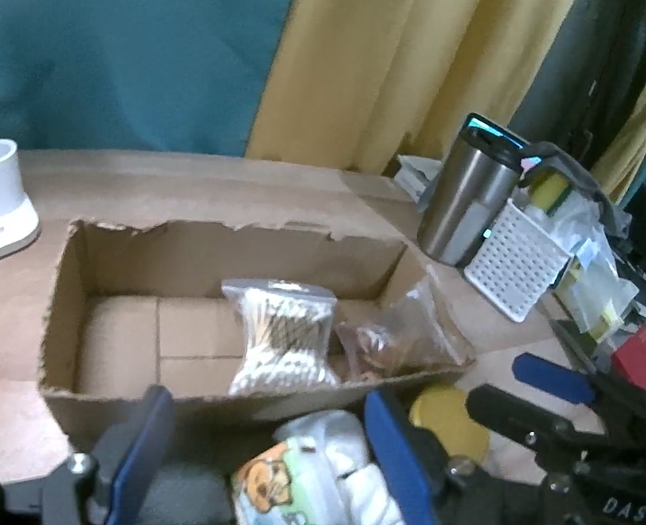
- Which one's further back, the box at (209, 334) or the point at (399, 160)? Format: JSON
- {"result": "point at (399, 160)"}
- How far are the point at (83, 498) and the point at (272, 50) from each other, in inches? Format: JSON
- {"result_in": 17.8}
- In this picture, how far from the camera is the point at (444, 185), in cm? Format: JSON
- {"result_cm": 39.9}
